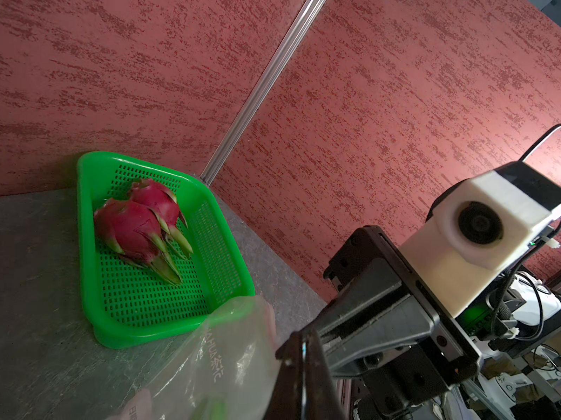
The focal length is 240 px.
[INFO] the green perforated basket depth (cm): 39.6
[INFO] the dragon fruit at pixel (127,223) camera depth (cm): 40.4
